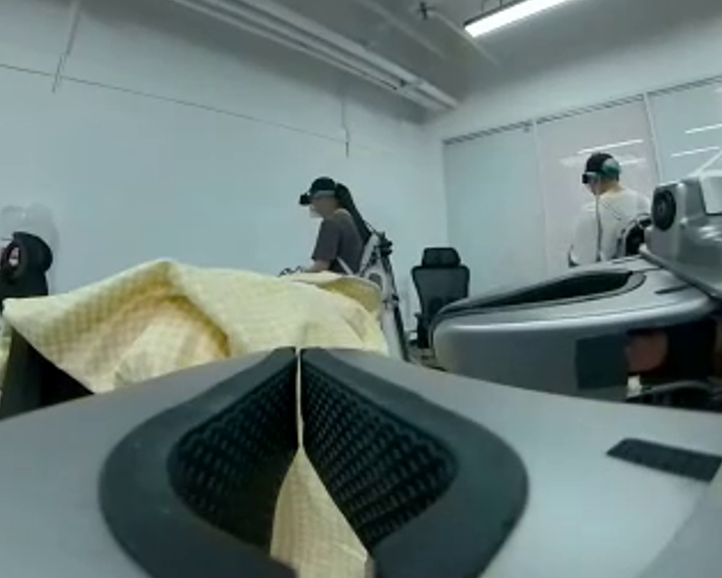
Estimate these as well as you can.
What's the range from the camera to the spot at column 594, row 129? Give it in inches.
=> The depth is 109.0 in.
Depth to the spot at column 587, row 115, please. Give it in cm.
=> 277.8 cm or so.
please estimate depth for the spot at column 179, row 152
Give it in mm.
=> The spot at column 179, row 152 sits about 1893 mm away.
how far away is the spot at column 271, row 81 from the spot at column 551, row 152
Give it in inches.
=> approx 106.7 in
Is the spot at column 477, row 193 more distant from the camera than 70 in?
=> yes
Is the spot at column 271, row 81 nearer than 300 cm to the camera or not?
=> yes
